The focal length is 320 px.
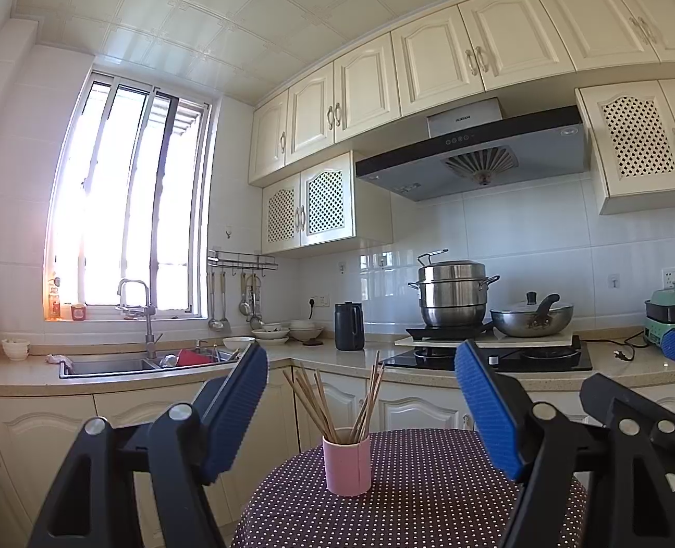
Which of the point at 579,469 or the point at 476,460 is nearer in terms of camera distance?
the point at 579,469

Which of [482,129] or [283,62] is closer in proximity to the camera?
[482,129]

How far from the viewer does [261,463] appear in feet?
3.79

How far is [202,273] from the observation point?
167.3 cm

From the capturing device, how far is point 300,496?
1.506 feet

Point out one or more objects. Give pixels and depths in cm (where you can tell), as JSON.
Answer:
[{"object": "sink", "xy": [108, 366]}, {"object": "round table", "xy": [410, 531], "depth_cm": 34.2}, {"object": "counter", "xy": [306, 356], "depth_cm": 137.0}, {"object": "window", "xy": [134, 223]}]

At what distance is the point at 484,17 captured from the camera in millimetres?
894

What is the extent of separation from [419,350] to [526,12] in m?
1.48

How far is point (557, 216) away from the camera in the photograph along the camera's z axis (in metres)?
1.13

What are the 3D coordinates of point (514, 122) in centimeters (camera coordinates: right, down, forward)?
(55.2, -47.9, 81.7)

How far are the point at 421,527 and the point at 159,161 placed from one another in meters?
1.93

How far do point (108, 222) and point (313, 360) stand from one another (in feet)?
4.08

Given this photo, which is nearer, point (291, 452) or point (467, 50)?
point (467, 50)

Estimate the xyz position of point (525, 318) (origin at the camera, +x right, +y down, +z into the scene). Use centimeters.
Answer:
(58.5, 14.4, 87.6)

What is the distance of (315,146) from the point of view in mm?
1517

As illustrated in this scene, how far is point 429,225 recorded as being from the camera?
1.57 metres

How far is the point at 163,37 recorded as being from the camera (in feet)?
3.69

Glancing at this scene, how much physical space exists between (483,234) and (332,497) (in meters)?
1.28
